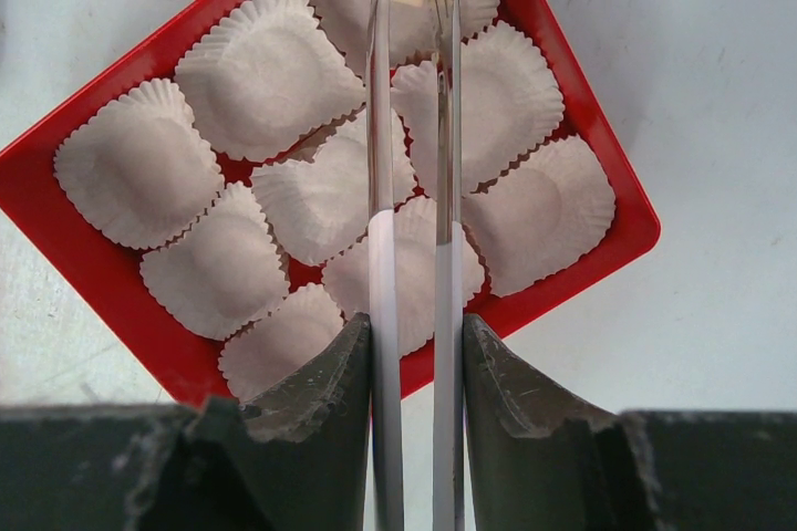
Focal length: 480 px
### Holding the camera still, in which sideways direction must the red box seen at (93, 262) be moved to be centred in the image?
right

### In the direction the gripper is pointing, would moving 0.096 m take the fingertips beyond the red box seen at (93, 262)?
yes

